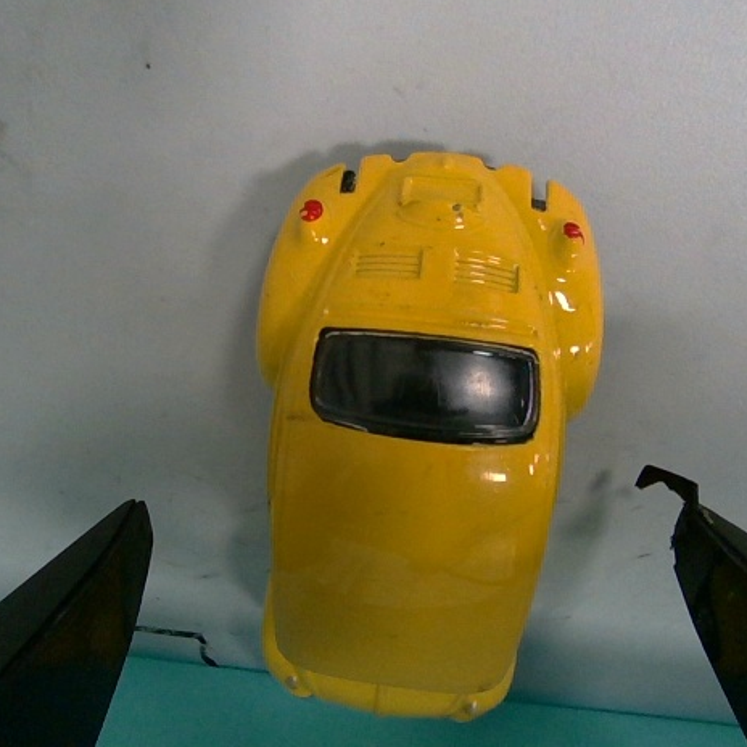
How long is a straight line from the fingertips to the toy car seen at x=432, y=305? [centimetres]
around 4.0 centimetres
